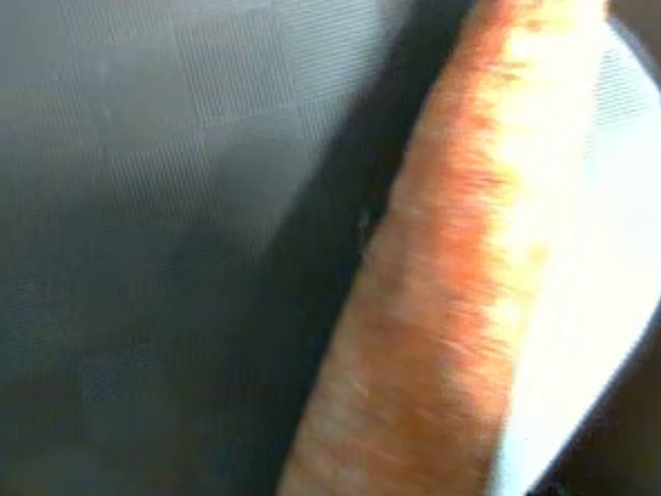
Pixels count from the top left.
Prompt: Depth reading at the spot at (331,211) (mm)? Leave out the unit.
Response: 95

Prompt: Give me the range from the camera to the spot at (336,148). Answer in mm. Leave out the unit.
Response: 93

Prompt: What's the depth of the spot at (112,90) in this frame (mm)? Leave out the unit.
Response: 87

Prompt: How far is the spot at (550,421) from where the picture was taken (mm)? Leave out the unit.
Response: 106

